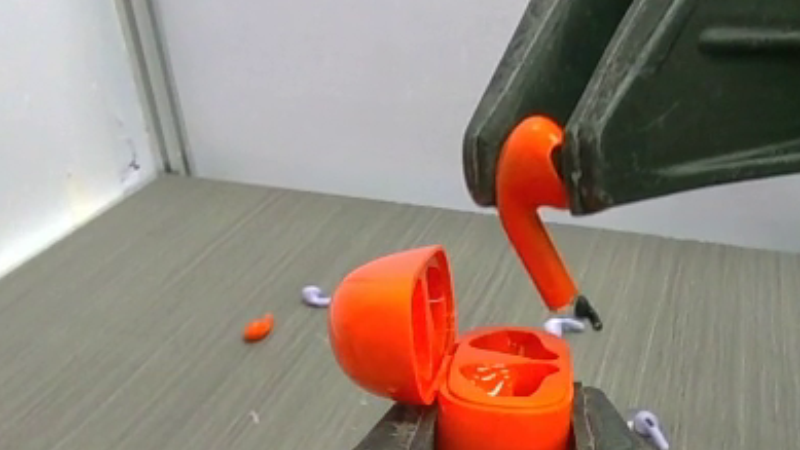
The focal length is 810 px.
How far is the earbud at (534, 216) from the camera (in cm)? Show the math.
Physical size ≈ 3.2 cm
Edges: (524, 119), (544, 303)
Size in pixels = √((544 - 524)² + (303 - 119)²) = 185 px
Depth = focal length · physical size / size in pixels = 810 · 3.2 / 185 = 14.0 cm
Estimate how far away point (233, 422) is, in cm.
52.8
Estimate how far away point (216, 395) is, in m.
0.551
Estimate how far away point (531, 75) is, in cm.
13.7
